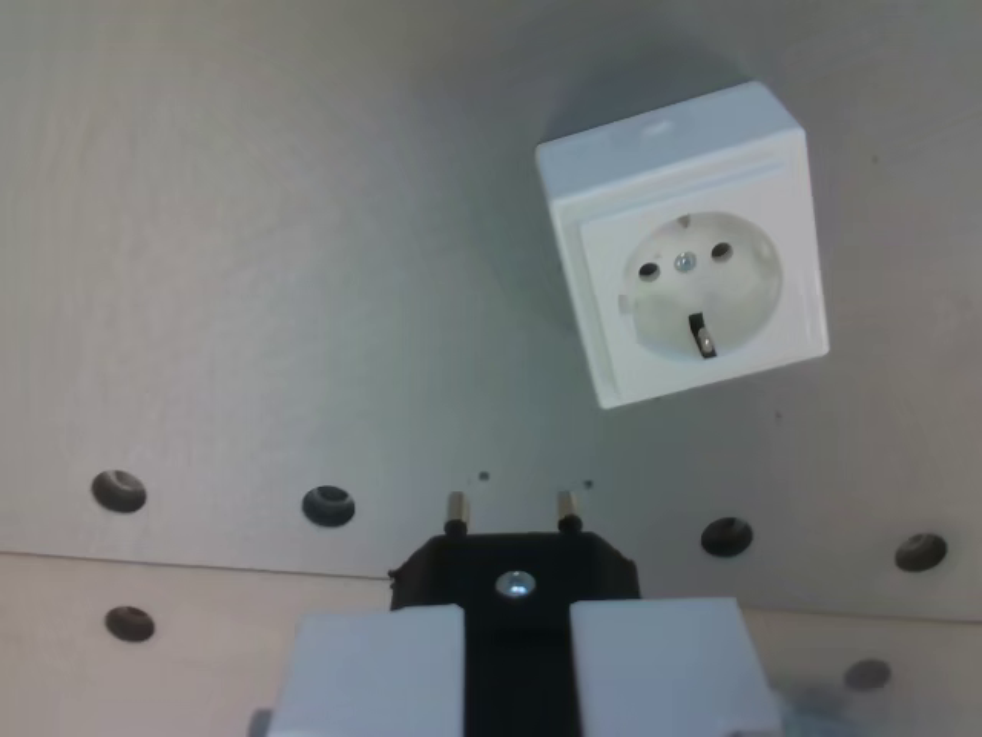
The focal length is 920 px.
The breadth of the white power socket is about 6.0 cm.
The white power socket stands 5.1 cm high.
